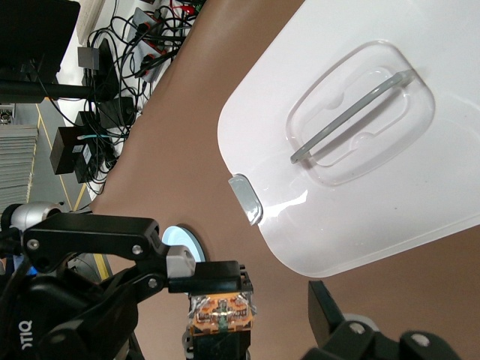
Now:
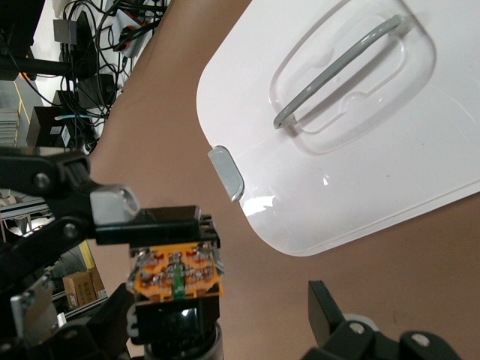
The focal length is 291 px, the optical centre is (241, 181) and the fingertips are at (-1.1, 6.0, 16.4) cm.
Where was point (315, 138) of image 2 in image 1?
[328, 171]
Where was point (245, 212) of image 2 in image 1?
[264, 235]
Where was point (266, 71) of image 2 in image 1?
[282, 109]
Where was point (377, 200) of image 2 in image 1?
[385, 230]
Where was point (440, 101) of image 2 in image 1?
[440, 144]
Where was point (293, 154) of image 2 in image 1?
[308, 185]
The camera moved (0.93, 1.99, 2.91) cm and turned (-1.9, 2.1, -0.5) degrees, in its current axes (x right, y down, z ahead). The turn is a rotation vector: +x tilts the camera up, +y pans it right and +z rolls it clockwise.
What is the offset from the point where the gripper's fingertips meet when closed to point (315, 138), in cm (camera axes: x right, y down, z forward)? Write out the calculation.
In image 1: (328, 171)
Lens distortion: small
With the camera's turn undone = (328, 171) rotated by (1.9, -2.1, 0.5) degrees = (317, 162)
Disparity in y = 162 - 138 = 24 px
Pixels from centre = 162 - 181 = -19 px
Depth = (focal length * move down - pixels from centre * move ahead) / disparity = (291 * 1.99 - (-19) * 2.91) / 24 = (579.09 - (-55.29)) / 24 = 634.38 / 24 = 26.4 cm
Right of the camera = (x - centre x) * depth / focal length = (315 - 241) * 26.4 / 291 = 6.7 cm
Down from the camera = (y - centre y) * depth / focal length = (138 - 181) * 26.4 / 291 = -3.9 cm
Offset = (right, down, depth) - fingertips = (6.7, -3.9, 26.4) - (-1.1, 6.0, 16.4) = (7.8, -9.9, 10.0) cm
Would the fingertips close on that exact spot? no
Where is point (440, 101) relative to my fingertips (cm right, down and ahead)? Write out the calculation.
In image 1: (440, 144)
Lens distortion: small
With the camera's turn undone = (440, 144) rotated by (1.9, -2.1, 0.5) degrees = (426, 137)
Disparity in y = 137 - 101 = 36 px
Pixels from centre = 137 - 181 = -44 px
Depth = (focal length * move down - pixels from centre * move ahead) / disparity = (291 * 1.99 - (-44) * 2.91) / 36 = (579.09 - (-128.04)) / 36 = 707.13 / 36 = 19.6 cm
Right of the camera: about 13.6 cm
Down from the camera: about -5.4 cm
Offset = (right, down, depth) - fingertips = (13.6, -5.4, 19.6) - (-1.1, 6.0, 16.4) = (14.7, -11.4, 3.2) cm
Would the fingertips close on that exact spot? no
